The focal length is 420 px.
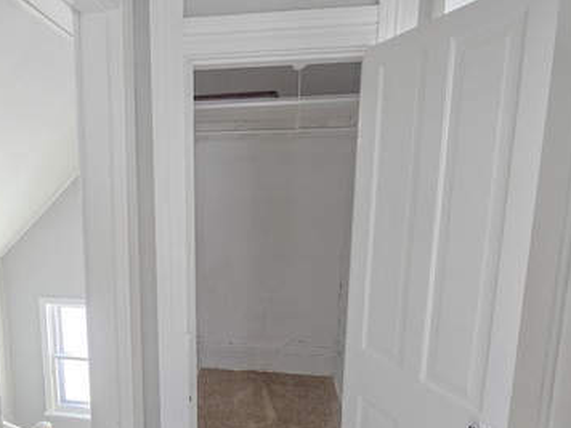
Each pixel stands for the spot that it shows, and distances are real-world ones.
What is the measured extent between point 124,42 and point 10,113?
3.20 ft

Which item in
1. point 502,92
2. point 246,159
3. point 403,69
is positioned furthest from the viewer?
point 246,159

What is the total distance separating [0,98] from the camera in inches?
72.6

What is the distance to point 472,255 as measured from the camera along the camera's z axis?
1234 mm

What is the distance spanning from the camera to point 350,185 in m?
3.51

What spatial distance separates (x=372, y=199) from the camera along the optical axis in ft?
5.19

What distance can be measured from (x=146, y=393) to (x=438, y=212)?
1303mm

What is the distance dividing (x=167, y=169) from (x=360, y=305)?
0.90m

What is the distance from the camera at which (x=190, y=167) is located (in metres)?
1.65

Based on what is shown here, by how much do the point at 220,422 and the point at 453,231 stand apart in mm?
2011

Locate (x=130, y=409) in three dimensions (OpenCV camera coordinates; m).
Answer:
(-0.61, 0.78, 1.48)

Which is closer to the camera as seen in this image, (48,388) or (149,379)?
(149,379)

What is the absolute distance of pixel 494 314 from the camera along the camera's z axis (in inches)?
46.1

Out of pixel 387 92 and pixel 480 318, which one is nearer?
pixel 480 318

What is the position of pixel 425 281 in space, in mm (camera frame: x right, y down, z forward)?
(398, 214, 1349)

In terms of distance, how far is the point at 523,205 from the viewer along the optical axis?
1.14 metres

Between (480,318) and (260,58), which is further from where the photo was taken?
(260,58)

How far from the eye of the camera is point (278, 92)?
323 centimetres

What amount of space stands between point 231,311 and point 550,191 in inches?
119

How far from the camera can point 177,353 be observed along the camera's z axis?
161 cm

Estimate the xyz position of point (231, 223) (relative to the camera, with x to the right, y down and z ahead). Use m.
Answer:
(-0.48, 0.10, 3.49)

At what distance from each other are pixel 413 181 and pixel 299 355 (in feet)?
8.05

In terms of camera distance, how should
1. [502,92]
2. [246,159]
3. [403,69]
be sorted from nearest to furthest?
[502,92], [403,69], [246,159]
